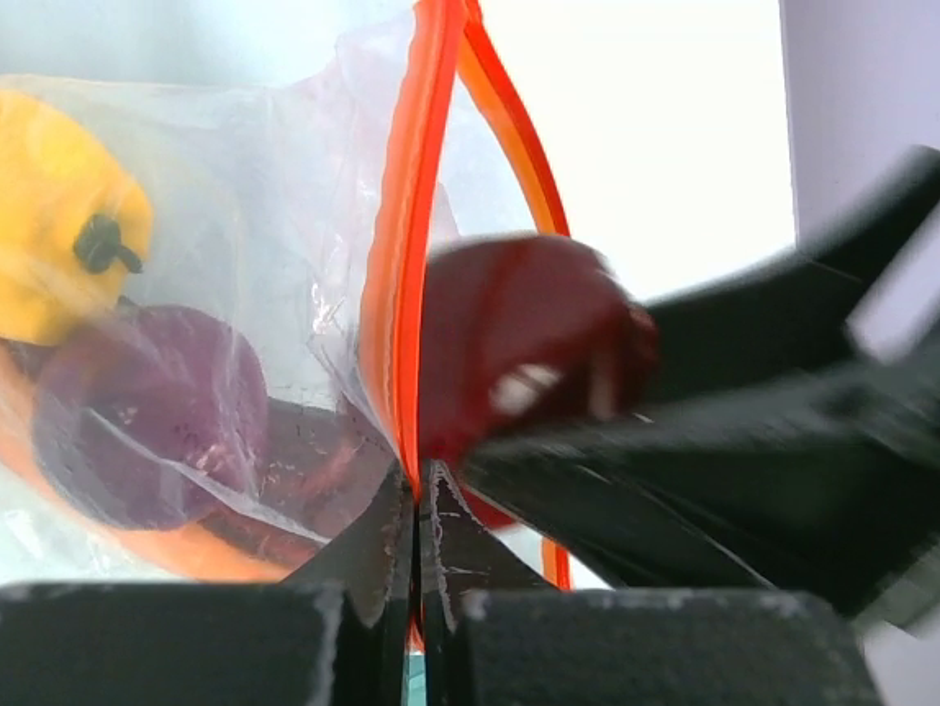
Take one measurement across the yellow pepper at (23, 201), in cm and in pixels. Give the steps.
True size ~ 10.2 cm
Endpoints: (23, 94), (23, 341)
Size in the image = 341 - 94 = 247 px
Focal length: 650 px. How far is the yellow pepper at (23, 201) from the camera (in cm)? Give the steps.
Distance = focal length * true size / size in the image = 650 * 10.2 / 247 = 26.8 cm
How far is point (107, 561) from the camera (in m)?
0.302
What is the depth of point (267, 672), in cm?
3.2
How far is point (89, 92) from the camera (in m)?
0.281
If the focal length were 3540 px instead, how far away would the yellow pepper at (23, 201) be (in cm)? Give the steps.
Distance = focal length * true size / size in the image = 3540 * 10.2 / 247 = 146.2 cm
